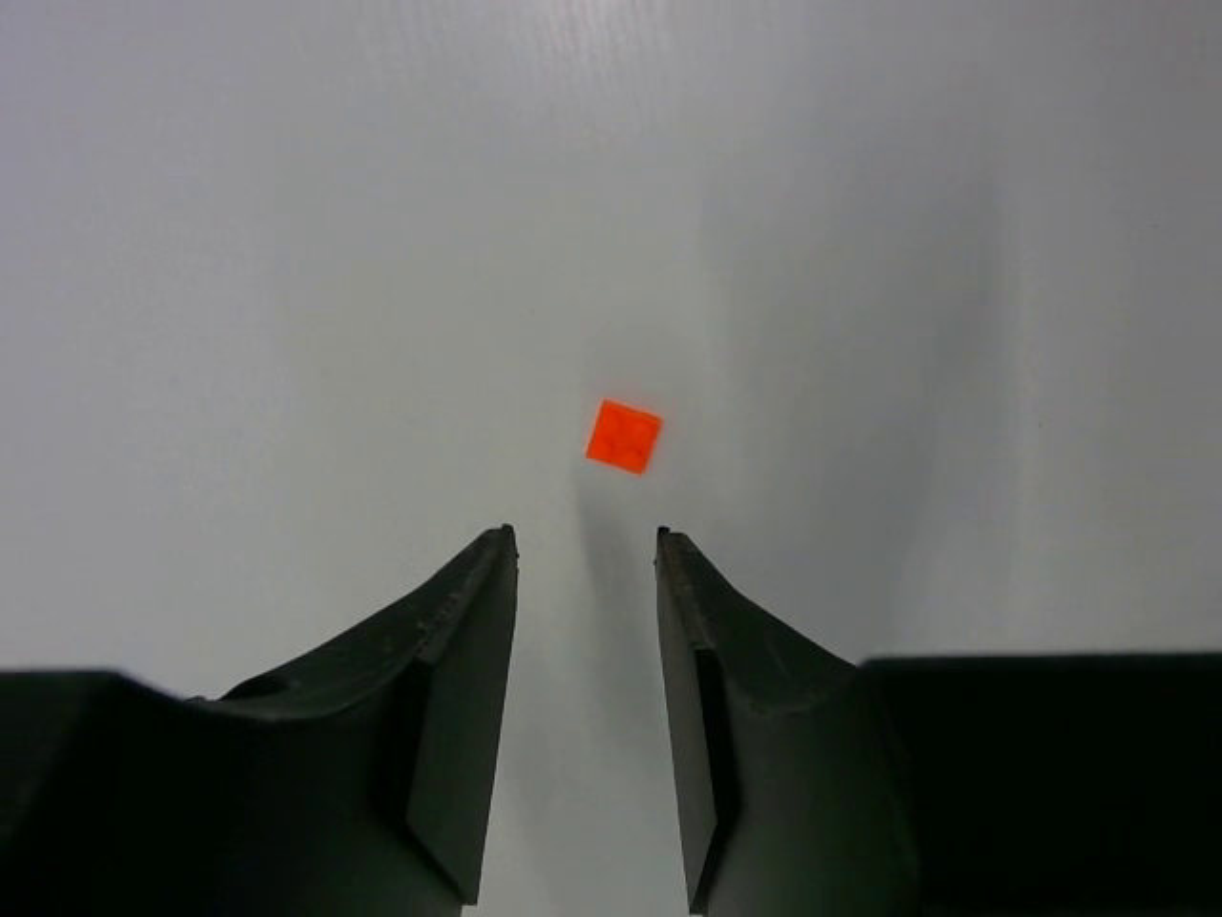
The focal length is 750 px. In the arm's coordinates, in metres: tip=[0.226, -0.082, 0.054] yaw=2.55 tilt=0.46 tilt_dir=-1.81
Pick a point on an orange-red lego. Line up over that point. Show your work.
Orange-red lego: at (625, 430)
Where the gripper would land: (626, 445)
Offset right in the picture ≈ -0.001 m
Offset up in the picture ≈ 0.004 m
Picture right, in the arm's axes = (cos(yaw), sin(yaw)) = (cos(2.55), sin(2.55)) = (-0.830, 0.558)
Picture up, in the arm's axes = (-sin(yaw), cos(yaw)) = (-0.558, -0.830)
Move = offset right * picture right + offset up * picture up = -0.001 * (-0.830, 0.558) + 0.004 * (-0.558, -0.830) = (-0.001, -0.004) m
New position = tip + move = (0.226, -0.082) + (-0.001, -0.004) = (0.225, -0.086) m
Distance to move = sqrt((-0.001)^2 + (-0.004)^2) = 0.004 m
Lined up already (within 0.02 m)? 0.004 < 0.02, so yes
